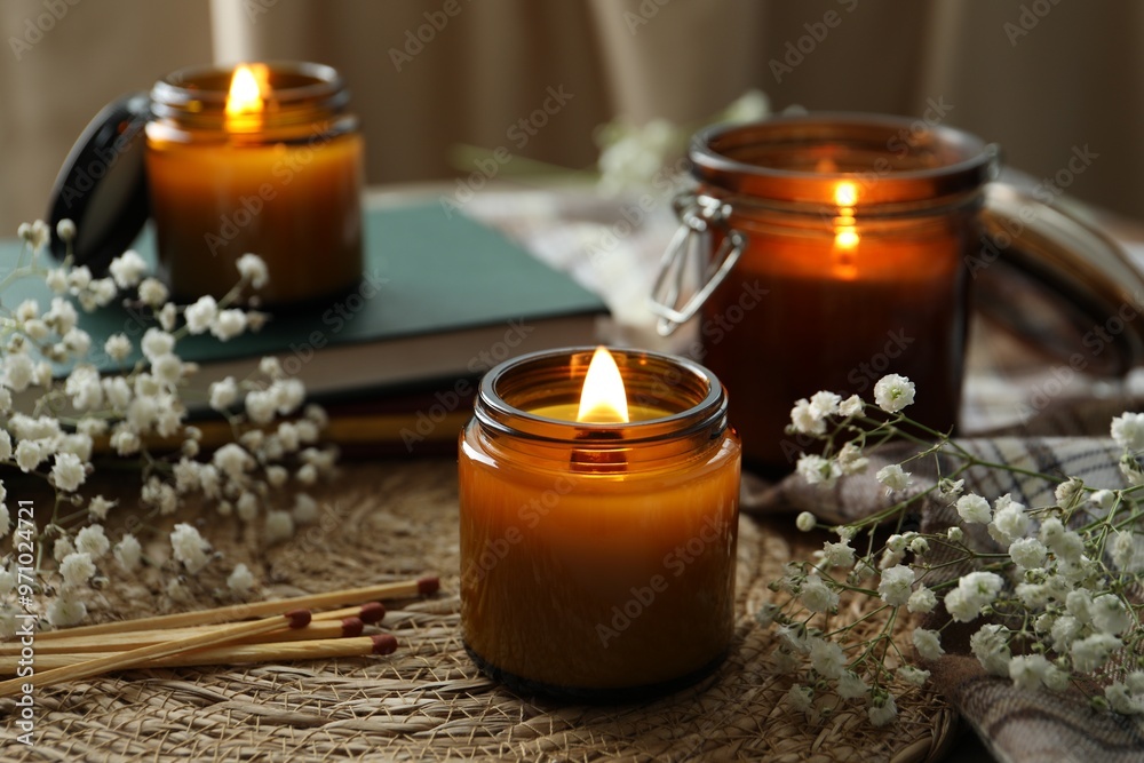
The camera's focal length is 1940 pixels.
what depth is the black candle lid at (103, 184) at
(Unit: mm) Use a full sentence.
The depth of the black candle lid at (103, 184) is 654 millimeters.
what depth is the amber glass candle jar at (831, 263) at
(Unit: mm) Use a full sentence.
The depth of the amber glass candle jar at (831, 263) is 602 millimeters.
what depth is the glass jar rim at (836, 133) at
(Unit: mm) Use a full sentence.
The depth of the glass jar rim at (836, 133) is 657 millimeters.
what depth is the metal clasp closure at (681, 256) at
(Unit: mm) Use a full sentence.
The depth of the metal clasp closure at (681, 256) is 673 millimeters.
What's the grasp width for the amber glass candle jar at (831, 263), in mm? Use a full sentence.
The amber glass candle jar at (831, 263) is approximately 96 millimeters in width.
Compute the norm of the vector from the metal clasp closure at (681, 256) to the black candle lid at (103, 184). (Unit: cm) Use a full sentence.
The distance from the metal clasp closure at (681, 256) to the black candle lid at (103, 184) is 19.8 centimeters.
